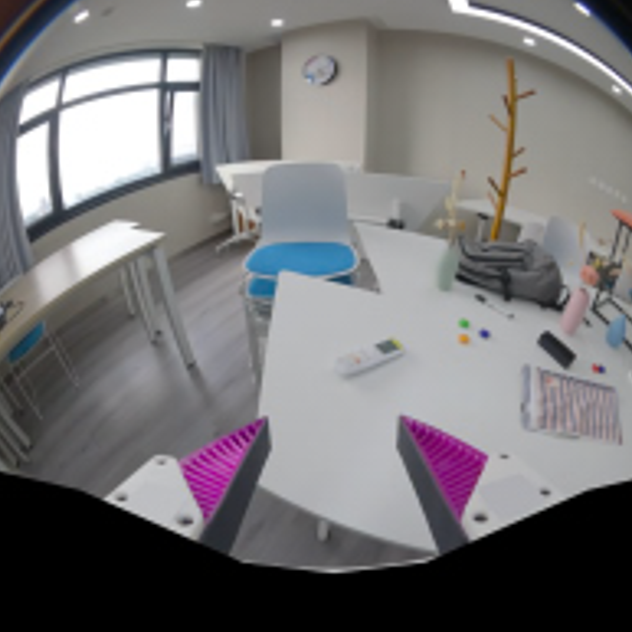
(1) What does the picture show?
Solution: A gripper with magenta-lined fingers faces a white table holding a remote, a backpack, a striped cloth and other small items in a bright room with chairs and windows.
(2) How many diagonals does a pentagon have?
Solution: A pentagon has five diagonals.
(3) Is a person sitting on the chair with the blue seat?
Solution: No, nobody is sitting there.
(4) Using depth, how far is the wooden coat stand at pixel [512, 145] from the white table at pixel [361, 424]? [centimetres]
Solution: 141 centimetres.
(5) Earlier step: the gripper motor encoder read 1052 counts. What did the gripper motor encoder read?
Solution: The gripper motor encoder read 1052 counts.
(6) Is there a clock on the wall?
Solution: Yes, there is.
